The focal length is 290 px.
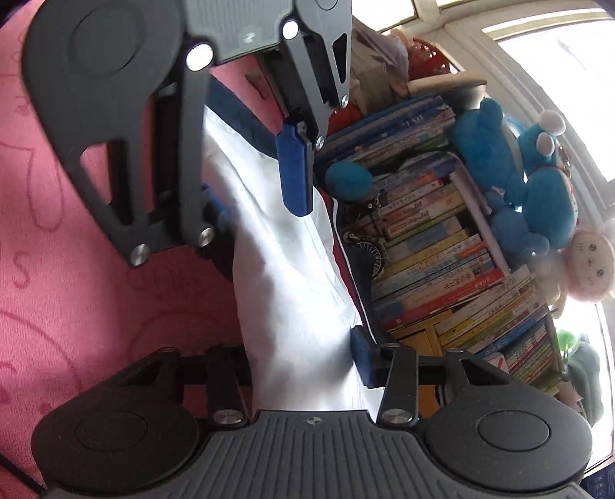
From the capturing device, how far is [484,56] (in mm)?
533

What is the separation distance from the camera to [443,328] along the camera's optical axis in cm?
45.5

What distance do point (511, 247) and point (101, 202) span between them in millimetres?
522

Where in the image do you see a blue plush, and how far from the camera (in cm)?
(519, 173), 39.3 cm

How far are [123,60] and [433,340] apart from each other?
45.8cm

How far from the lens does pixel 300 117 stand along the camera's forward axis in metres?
0.125

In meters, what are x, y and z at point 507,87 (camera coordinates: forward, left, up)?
(0.511, -0.498, 0.458)

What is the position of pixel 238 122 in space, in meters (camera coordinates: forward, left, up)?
(0.245, 0.073, 0.136)

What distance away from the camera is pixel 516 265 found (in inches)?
16.33

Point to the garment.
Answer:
[285,269]

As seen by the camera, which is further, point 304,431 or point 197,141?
point 197,141

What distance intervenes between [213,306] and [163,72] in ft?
0.427

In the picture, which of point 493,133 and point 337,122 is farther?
point 337,122

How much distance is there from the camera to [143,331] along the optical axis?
113 mm

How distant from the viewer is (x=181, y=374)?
0.078 metres

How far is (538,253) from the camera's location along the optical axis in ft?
1.212

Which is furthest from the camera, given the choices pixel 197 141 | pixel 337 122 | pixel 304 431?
pixel 337 122

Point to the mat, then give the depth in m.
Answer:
[77,288], 0.088 m

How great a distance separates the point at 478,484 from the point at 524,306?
494 mm

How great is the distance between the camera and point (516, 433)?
0.139 ft
